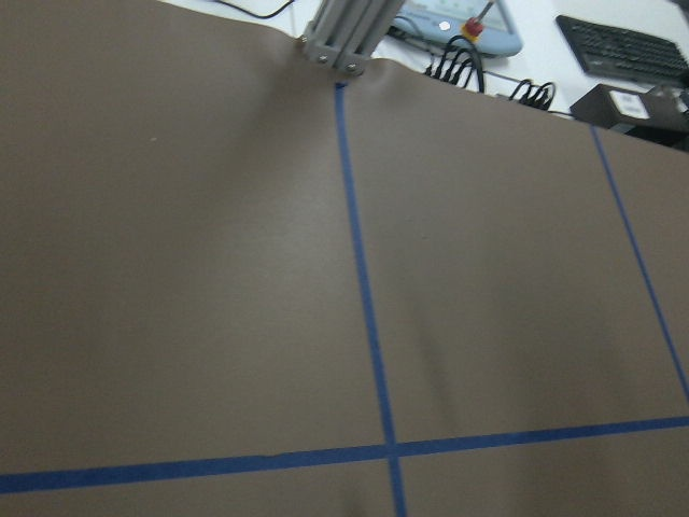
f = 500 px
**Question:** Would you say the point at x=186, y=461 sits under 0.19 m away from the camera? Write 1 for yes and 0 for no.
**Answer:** 0

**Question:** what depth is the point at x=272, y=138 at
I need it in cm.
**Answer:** 47.0 cm from the camera.

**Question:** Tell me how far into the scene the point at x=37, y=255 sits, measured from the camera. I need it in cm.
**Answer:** Its depth is about 33.3 cm.

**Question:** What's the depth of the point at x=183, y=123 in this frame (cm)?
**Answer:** The depth is 43.2 cm.

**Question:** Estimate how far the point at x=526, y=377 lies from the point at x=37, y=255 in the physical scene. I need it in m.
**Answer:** Straight line: 0.427 m.

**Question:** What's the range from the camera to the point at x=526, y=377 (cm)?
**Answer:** 48.4 cm or so.

